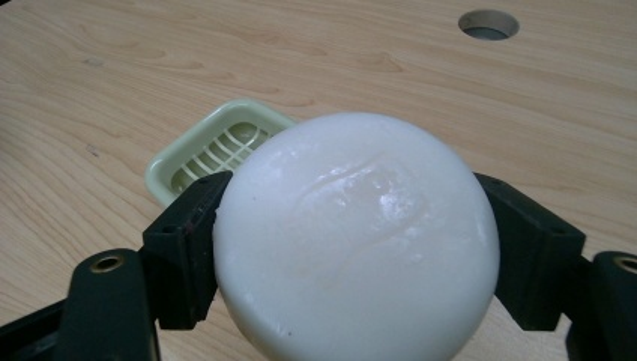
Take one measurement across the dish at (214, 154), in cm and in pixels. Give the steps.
Real size: about 8.3 cm
Edges: (152, 195), (266, 107)
Size in the image = sqrt((266 - 152)^2 + (195 - 107)^2) = 144 px
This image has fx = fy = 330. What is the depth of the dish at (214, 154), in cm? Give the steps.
Distance from the camera = focal length * real size / size in the image = 330 * 8.3 / 144 = 19.0 cm
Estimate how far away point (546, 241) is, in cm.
6.6
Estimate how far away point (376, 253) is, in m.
0.066
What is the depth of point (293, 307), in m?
0.064
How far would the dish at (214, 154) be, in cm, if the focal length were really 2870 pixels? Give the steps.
Distance from the camera = focal length * real size / size in the image = 2870 * 8.3 / 144 = 165.4 cm
